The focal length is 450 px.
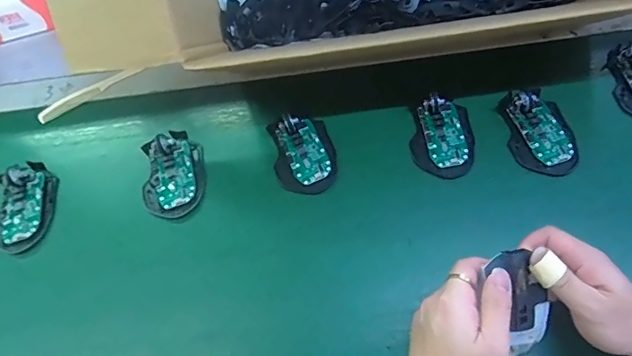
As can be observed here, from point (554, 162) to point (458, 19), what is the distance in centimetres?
21.9

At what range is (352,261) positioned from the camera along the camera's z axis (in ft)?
1.64

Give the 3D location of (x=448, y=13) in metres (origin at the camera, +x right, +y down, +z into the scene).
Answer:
(0.171, -0.213, 0.560)

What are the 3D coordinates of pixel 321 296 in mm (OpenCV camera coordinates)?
(8, 125, 491)

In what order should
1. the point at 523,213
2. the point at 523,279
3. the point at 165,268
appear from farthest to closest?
the point at 165,268 > the point at 523,213 > the point at 523,279

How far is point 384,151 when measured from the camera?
545 millimetres

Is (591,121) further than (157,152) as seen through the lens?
No

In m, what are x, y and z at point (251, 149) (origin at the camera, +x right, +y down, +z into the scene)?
(-0.080, -0.037, 0.591)

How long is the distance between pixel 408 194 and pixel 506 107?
0.538ft

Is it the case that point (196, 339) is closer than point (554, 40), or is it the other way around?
point (196, 339)

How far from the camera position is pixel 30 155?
0.64m

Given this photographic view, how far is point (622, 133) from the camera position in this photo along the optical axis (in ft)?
1.60

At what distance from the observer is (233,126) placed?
0.61 meters

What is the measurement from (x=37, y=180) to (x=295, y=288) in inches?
14.45

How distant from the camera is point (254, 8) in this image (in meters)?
0.61

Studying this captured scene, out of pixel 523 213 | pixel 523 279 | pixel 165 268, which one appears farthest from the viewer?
pixel 165 268

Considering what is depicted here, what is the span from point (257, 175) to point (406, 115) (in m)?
0.20

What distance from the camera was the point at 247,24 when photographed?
62.3 cm

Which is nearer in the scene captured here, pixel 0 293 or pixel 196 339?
pixel 196 339

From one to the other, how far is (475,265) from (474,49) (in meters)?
0.32

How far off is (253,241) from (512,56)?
42.3 cm

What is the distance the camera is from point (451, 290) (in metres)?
0.36

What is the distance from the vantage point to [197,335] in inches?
19.75
